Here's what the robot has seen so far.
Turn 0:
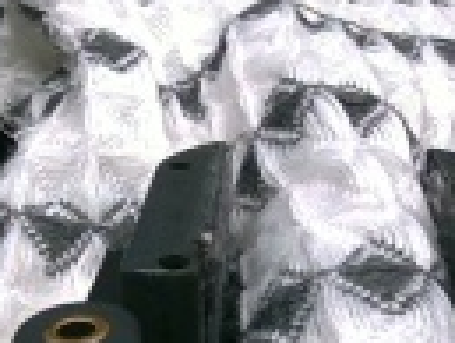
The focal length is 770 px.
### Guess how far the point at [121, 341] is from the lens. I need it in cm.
7.0

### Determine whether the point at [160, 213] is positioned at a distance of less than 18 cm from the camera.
Yes.

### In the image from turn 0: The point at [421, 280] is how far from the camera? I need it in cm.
8.6

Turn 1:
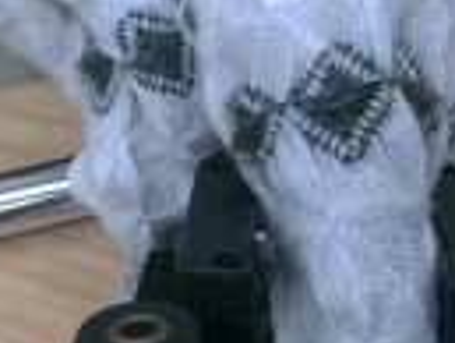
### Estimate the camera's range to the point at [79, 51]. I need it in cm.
9.6

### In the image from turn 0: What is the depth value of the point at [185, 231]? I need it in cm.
8.4

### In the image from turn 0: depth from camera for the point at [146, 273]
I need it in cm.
7.6

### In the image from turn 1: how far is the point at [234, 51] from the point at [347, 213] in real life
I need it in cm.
2.0

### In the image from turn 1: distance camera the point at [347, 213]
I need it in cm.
7.5

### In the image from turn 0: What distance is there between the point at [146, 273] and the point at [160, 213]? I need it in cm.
1.3

